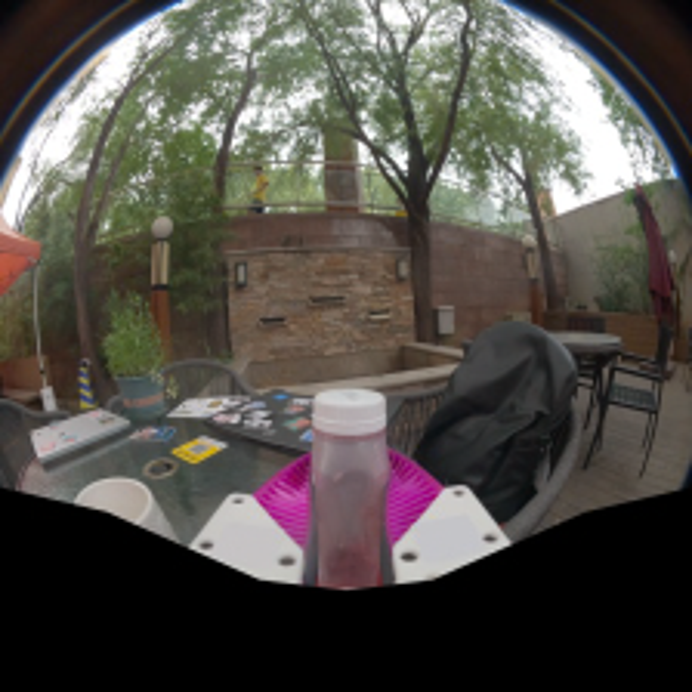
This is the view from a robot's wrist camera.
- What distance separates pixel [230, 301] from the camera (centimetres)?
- roughly 320cm
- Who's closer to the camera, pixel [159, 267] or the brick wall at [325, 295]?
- pixel [159, 267]
